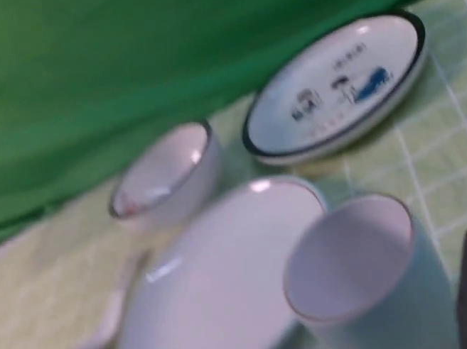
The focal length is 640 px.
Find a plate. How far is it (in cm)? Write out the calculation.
Location: (333, 92)
Endpoints: (252, 154), (422, 24)
Span in the image = √((422 − 252)² + (154 − 24)²) = 214 px
Real span ≈ 18.8 cm
Depth = focal length × real span ÷ span in the image = 640 × 18.8 ÷ 214 = 56.2 cm
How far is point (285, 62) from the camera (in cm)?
67.3
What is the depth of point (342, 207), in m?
0.341
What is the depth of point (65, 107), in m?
0.725
